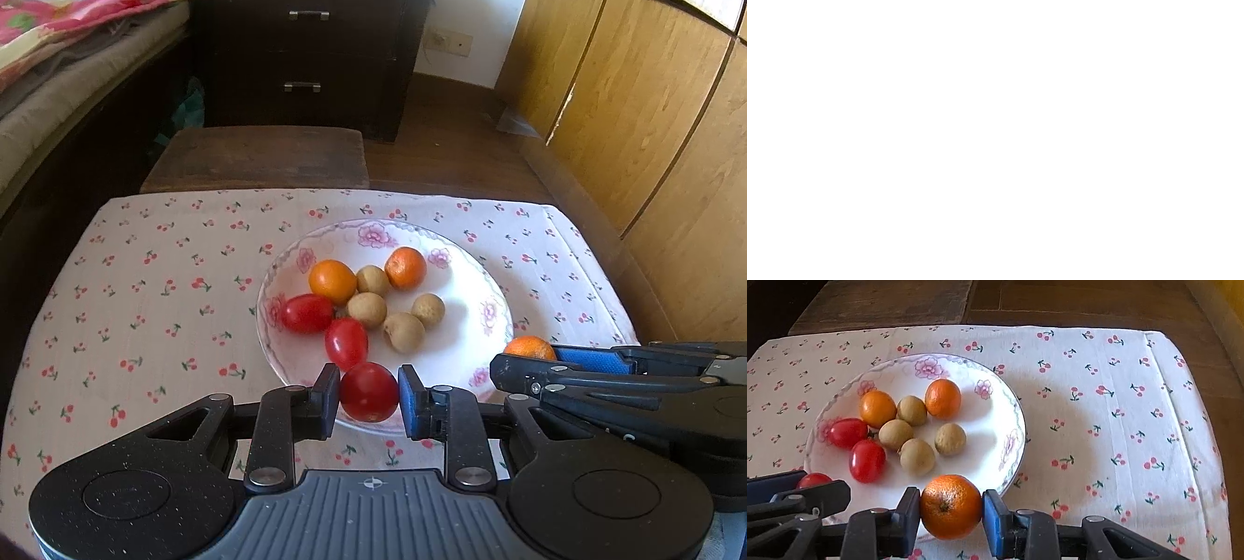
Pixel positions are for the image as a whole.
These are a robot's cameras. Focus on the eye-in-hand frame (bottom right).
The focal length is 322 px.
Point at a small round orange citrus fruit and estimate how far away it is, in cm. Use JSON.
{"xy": [951, 507], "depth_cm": 13.4}
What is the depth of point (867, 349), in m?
0.381
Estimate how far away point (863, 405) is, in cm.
28.2
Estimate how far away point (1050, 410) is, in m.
0.283
